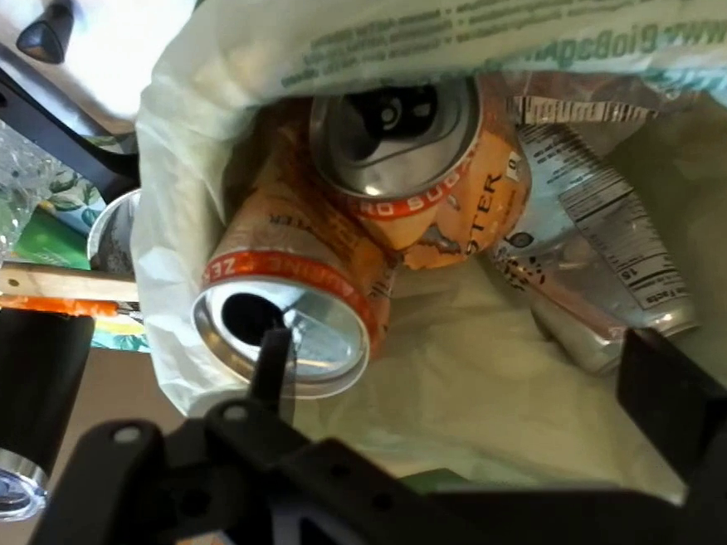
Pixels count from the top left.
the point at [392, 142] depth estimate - 17 centimeters
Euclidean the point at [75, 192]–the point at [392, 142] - 34 centimeters
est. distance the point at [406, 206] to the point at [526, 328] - 15 centimeters
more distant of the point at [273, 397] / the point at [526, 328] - the point at [526, 328]
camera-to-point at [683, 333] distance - 28 centimeters
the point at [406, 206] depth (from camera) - 18 centimeters
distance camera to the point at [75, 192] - 44 centimeters
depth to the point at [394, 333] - 27 centimeters
